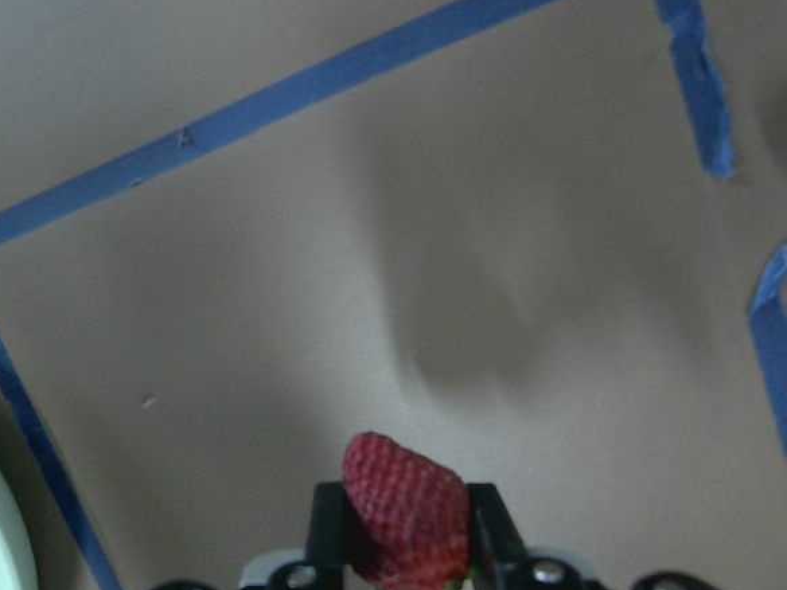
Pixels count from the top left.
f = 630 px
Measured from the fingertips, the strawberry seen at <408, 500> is 0.024 meters away.
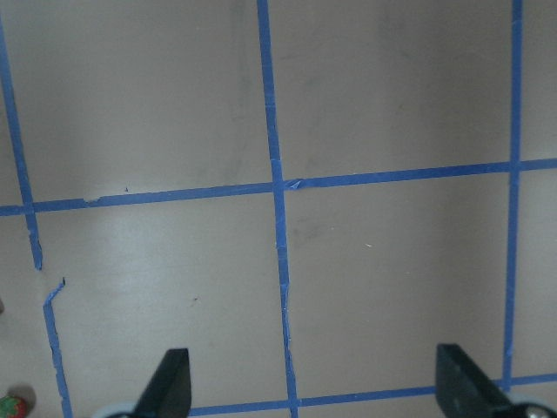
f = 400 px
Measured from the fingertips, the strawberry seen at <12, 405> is 0.405 meters away.
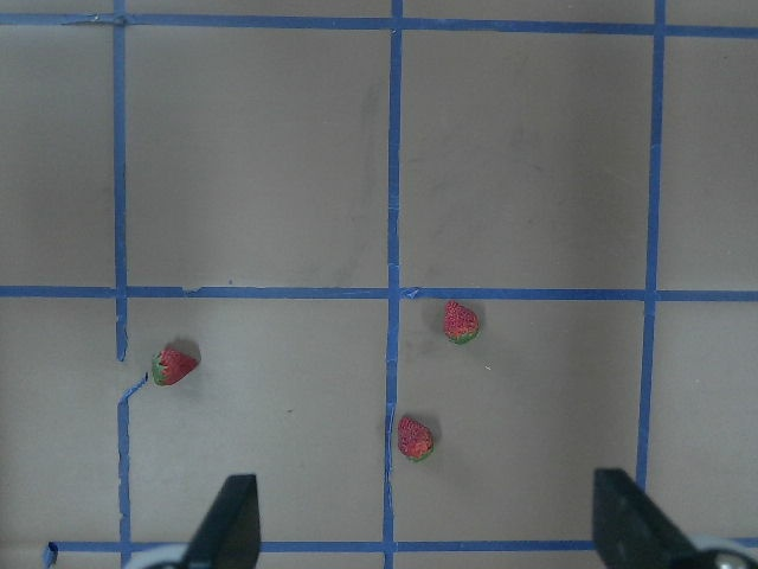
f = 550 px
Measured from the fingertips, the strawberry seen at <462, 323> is 0.324 meters away.
